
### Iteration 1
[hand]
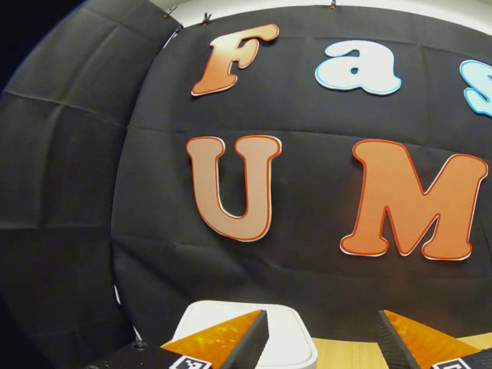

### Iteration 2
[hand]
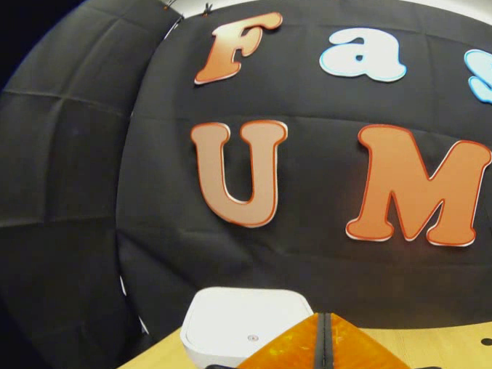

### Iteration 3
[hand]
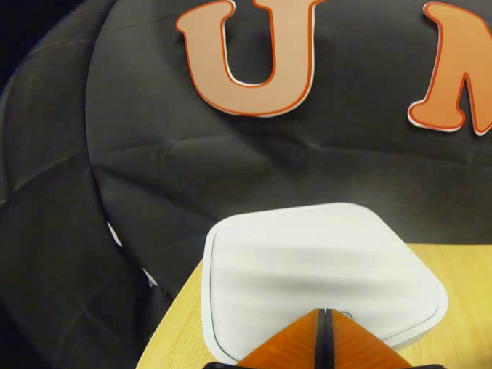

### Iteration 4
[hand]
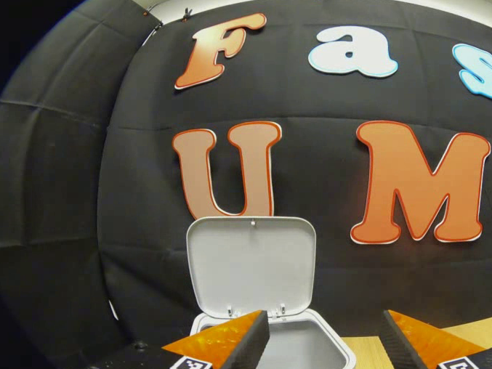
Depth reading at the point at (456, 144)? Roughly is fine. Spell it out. Thirty-eight centimetres.
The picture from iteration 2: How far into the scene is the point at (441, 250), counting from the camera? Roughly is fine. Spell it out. Forty-three centimetres.
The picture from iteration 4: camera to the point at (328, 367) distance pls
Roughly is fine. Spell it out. Twenty-seven centimetres.
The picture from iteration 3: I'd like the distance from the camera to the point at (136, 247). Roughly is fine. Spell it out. Seventy-eight centimetres.
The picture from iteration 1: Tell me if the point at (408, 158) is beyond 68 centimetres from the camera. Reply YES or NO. NO.
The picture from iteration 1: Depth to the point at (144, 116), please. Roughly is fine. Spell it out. Seventy-nine centimetres.
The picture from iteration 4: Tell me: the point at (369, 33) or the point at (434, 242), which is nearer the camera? The point at (434, 242).
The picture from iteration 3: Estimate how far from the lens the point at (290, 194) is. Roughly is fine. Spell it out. Fifty-six centimetres.
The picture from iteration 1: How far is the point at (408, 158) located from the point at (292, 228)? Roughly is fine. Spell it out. Thirty-six centimetres.
